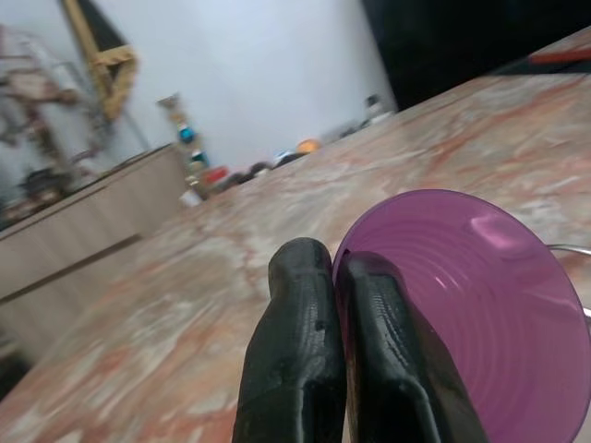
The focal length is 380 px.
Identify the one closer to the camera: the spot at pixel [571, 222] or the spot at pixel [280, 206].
spot at pixel [571, 222]
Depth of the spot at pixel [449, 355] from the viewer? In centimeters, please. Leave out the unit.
6.6
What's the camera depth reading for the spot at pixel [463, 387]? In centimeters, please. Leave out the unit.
6.1
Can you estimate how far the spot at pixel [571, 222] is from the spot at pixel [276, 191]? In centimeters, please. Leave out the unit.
54.7
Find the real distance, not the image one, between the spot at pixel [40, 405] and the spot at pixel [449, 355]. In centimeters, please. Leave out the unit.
48.7
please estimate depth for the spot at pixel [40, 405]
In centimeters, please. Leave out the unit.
40.1
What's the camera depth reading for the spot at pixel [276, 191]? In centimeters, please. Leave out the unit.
76.4
